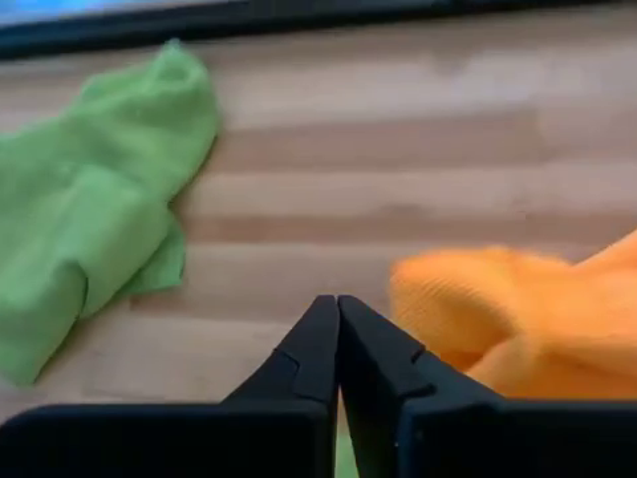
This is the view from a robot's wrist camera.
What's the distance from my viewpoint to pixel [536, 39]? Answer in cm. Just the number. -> 26.0
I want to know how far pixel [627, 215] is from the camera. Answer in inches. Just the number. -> 8.9
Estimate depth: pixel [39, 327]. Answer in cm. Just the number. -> 22.9
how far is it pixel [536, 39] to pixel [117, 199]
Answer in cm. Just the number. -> 25.8
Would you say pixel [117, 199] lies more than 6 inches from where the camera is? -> yep
